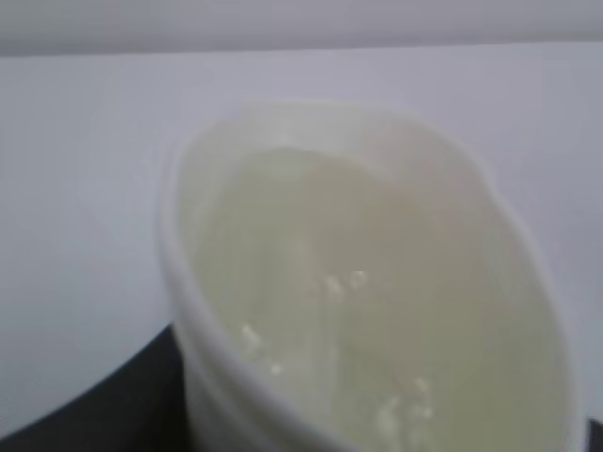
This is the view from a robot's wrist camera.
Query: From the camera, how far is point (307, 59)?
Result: 361 millimeters
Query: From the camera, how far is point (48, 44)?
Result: 337 millimeters
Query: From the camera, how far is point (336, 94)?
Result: 317 millimeters
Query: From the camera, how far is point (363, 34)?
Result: 376 millimeters
